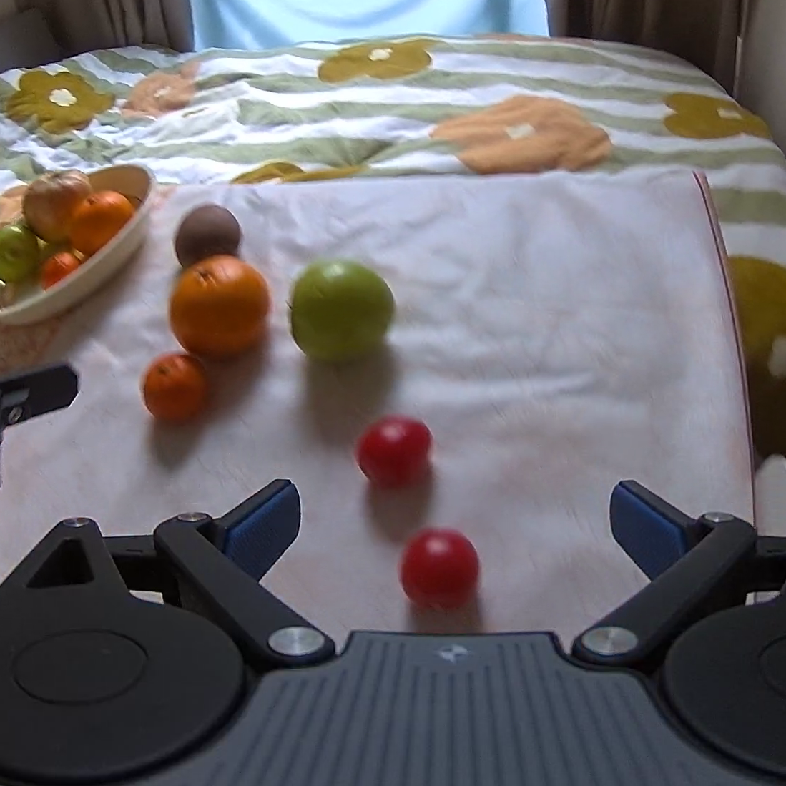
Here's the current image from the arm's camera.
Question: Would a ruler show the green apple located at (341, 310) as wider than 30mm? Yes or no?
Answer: Yes.

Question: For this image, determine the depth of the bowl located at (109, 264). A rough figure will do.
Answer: 328mm.

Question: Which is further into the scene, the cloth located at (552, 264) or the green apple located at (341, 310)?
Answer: The cloth.

